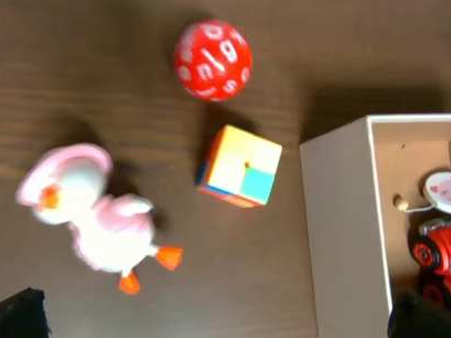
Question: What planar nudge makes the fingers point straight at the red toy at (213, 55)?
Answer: right 0.001 metres, up 0.039 metres

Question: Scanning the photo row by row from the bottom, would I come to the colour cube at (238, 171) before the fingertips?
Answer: no

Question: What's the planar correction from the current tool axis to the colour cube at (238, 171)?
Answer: right 0.019 metres, down 0.042 metres

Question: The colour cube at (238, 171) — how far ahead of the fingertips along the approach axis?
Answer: 0.180 metres

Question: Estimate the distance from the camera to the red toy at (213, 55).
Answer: 0.267 metres

